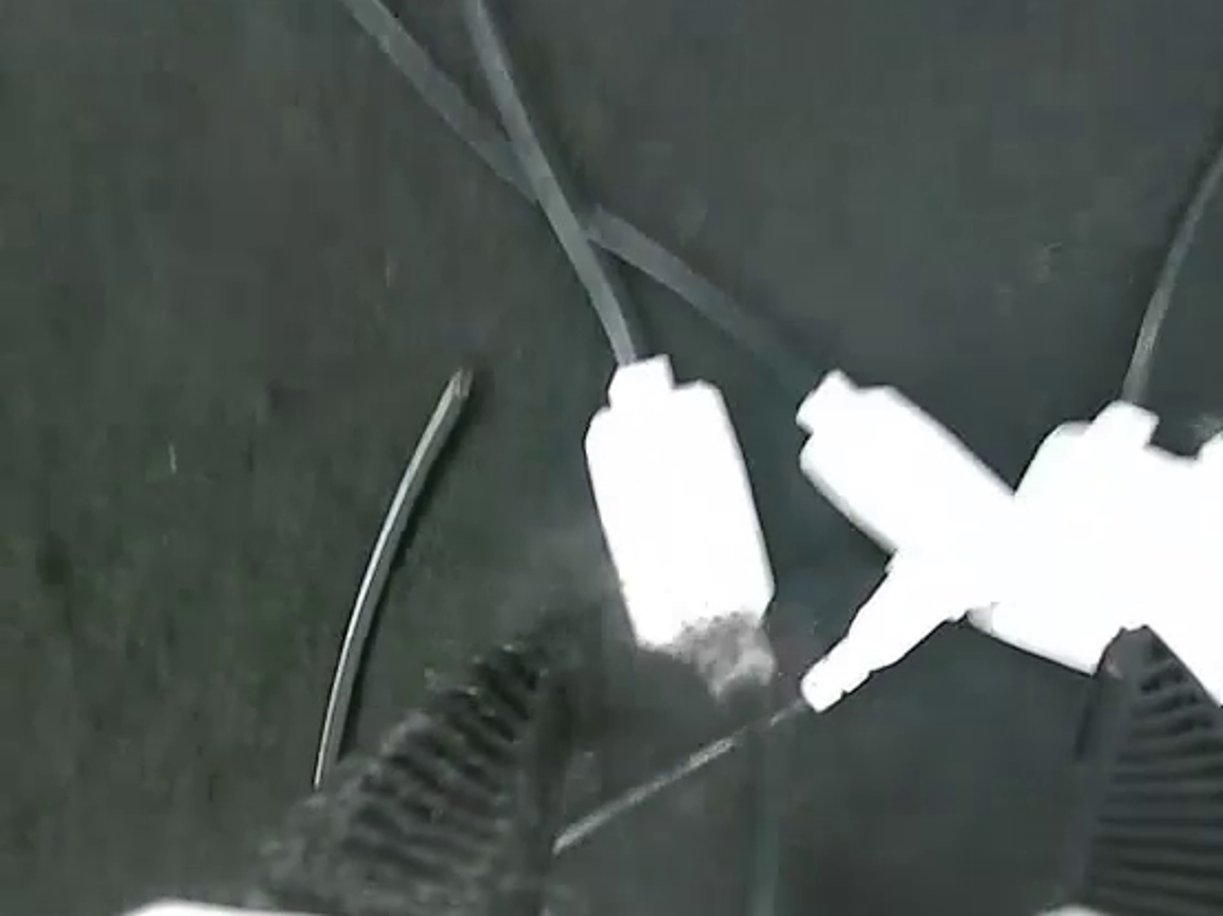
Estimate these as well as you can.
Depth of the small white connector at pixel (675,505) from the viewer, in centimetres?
21.9 cm.
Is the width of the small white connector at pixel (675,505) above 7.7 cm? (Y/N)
N.
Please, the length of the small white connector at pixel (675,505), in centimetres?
6.1 cm.
